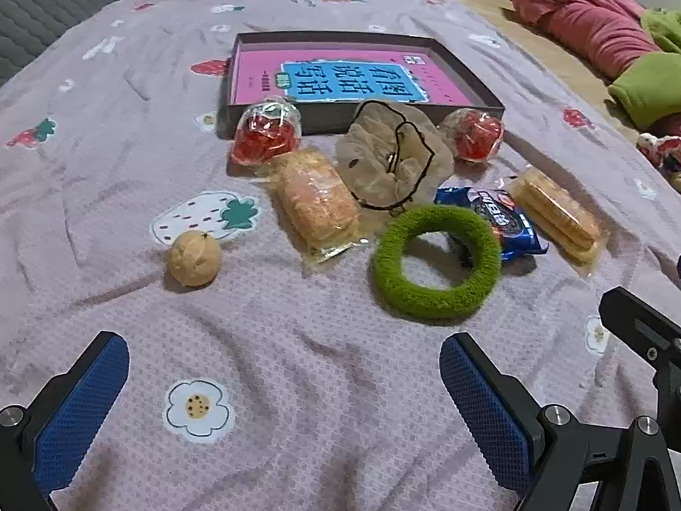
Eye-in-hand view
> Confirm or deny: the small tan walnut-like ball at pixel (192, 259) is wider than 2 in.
no
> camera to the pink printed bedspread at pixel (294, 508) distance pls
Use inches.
5.2 in
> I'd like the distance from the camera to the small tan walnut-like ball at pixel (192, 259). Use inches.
8.6 in
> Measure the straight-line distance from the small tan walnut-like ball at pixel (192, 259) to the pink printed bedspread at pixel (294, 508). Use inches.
5.9 in
